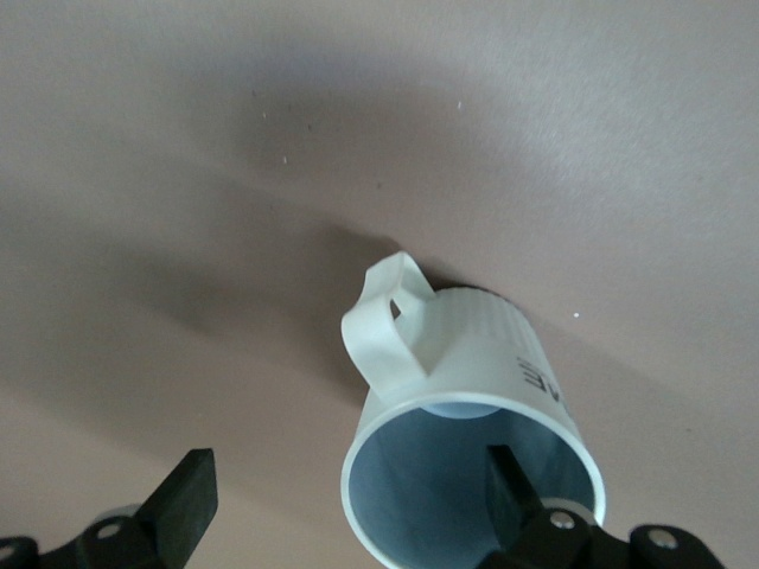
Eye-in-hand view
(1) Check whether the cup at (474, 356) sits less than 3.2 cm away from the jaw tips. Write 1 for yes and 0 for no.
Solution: 0
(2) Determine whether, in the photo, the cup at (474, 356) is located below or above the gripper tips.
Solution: above
